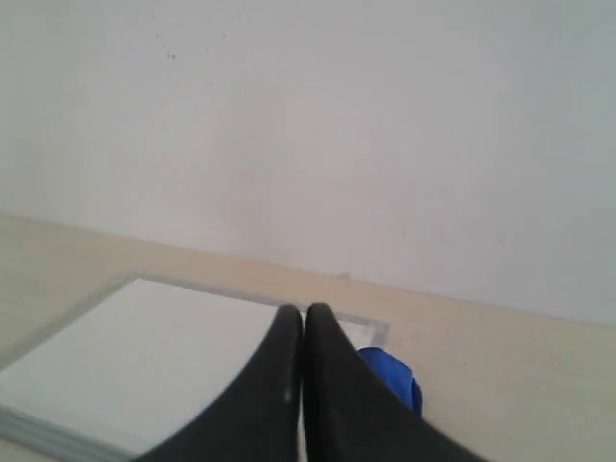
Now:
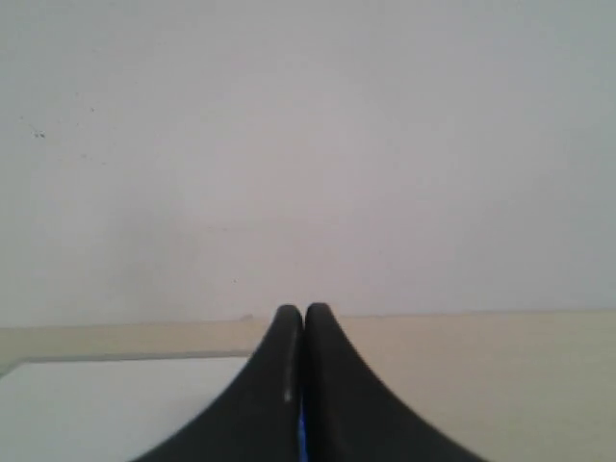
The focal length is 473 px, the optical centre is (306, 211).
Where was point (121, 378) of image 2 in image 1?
[226, 316]
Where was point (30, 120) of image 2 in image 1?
[167, 52]
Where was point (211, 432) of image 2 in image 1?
on the gripper
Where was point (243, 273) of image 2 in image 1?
[349, 234]
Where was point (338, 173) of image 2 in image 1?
[473, 148]
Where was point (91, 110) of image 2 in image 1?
[225, 48]
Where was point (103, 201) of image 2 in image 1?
[225, 141]
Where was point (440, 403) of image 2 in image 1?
[548, 422]
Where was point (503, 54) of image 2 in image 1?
out of view
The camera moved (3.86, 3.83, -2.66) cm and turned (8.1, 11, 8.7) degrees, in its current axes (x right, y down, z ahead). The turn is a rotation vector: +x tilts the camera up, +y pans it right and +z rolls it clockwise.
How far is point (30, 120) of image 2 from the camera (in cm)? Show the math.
Match in image 1: (167, 52)
Lens distortion: small
Corrected for the turn = (167, 52) rotated by (-8.1, -11, -8.7) degrees = (49, 144)
Shift in y = 144 - 120 = 24 px
Pixels from centre = 144 - 211 = -67 px
Depth = (focal length × move down - pixels from centre × move ahead) / shift = (473 × 3.83 - (-67) × (-2.66)) / 24 = (1811.59 - 178.22) / 24 = 1633.37 / 24 = 68.1 cm
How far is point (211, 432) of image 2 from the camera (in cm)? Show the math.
Match in image 1: it moves with the camera, so can't triangulate
Depth by eye ≈ 7.0 cm
